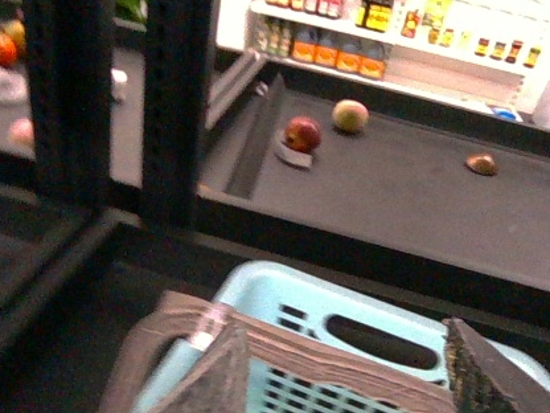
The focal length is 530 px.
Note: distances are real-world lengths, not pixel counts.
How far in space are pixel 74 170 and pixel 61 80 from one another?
12.6 cm

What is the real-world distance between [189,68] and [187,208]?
206mm

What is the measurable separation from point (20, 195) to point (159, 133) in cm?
22.4

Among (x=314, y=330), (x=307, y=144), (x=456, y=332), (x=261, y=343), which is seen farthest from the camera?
(x=307, y=144)

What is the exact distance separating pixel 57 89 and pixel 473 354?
0.68 metres

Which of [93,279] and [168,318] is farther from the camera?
[93,279]

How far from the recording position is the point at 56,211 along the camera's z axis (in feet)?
2.38

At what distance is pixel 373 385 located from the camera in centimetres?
24.6

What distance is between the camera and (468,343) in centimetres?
8.5

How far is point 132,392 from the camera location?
27.1 cm

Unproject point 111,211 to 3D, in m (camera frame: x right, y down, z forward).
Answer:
(-0.231, 0.007, 0.753)

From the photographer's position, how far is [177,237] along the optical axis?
72.8 cm

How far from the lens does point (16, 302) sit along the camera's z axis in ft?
1.91

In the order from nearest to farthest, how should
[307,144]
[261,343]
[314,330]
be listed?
1. [261,343]
2. [314,330]
3. [307,144]

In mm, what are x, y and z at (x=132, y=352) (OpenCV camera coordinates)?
(-72, 74, 268)

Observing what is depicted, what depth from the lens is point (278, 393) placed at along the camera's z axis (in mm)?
531

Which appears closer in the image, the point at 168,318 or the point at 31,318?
the point at 168,318

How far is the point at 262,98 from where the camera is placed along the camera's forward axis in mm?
1366

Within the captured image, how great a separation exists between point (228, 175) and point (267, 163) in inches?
4.34

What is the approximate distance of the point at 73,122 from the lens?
0.70 metres

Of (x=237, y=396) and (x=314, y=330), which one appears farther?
(x=314, y=330)

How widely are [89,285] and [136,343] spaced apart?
45.8cm

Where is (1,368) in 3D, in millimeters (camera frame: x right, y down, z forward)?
(-272, 161, 523)
